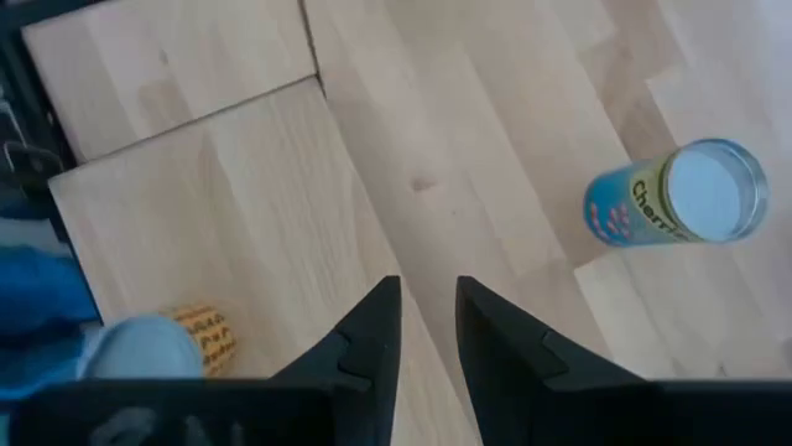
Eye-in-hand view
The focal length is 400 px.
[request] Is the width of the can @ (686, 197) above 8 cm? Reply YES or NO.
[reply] NO
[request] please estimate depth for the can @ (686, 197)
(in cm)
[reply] about 25.2 cm
